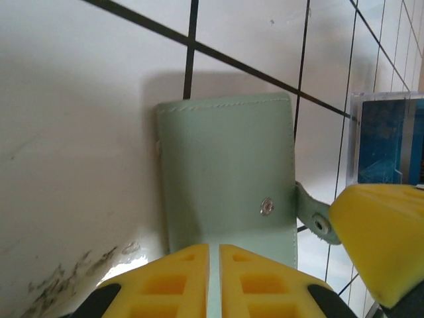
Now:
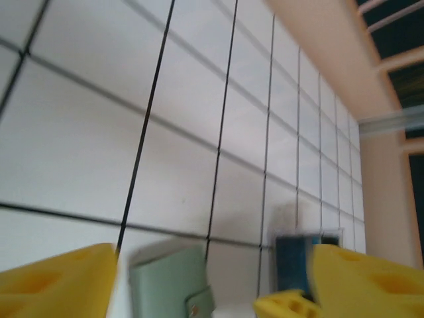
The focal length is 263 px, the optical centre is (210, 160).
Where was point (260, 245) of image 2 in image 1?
[344, 112]
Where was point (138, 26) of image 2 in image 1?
out of view
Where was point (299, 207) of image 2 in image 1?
[378, 71]
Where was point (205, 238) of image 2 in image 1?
[295, 92]
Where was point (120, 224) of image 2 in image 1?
[186, 39]
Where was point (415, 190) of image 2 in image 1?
out of view
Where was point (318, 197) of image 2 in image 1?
[392, 61]
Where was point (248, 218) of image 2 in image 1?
[336, 71]
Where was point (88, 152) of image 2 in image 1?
out of view
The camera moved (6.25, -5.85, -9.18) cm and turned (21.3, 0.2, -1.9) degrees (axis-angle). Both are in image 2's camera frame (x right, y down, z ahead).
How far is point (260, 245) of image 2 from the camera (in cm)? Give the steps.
Match in image 1: (344, 112)
Lens distortion: small
With the camera's turn undone = (344, 112) rotated by (-21.3, -0.2, 1.9) degrees = (343, 215)
Parallax in x = 343 - 260 = 83 px
Pixels from centre = 343 - 210 = 133 px
Depth = (focal length * move right - pixels from centre * move ahead) / parallax = (263 * 6.25 - 133 * (-9.18)) / 83 = (1643.75 - (-1220.94)) / 83 = 2864.69 / 83 = 34.5 cm
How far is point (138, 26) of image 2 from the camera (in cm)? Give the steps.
Match in image 1: out of view, so can't triangulate
Estimated depth ~ 24.6 cm
